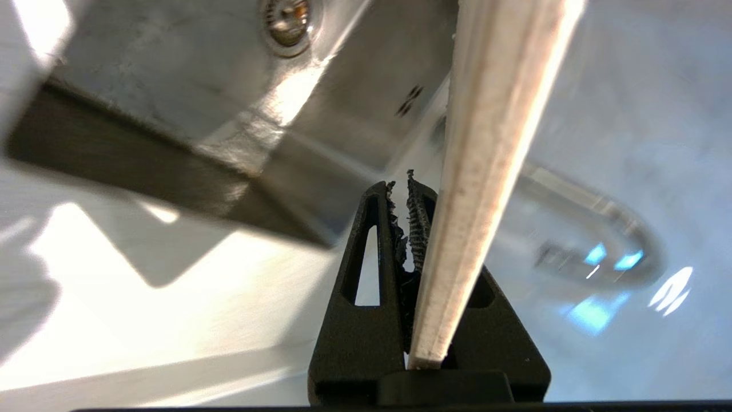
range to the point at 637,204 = 50.0 centimetres
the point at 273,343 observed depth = 51.2 centimetres
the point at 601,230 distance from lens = 48.9 centimetres
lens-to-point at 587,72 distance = 49.8 centimetres
